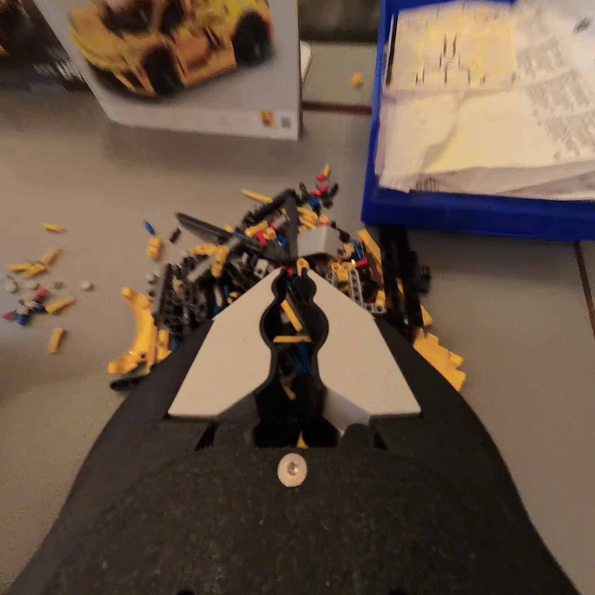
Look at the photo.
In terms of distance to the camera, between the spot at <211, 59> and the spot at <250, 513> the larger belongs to the spot at <211, 59>.
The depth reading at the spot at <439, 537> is 4.1 centimetres.
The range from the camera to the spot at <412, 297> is 19.2 centimetres.
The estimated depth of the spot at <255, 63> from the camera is 25.8 centimetres.
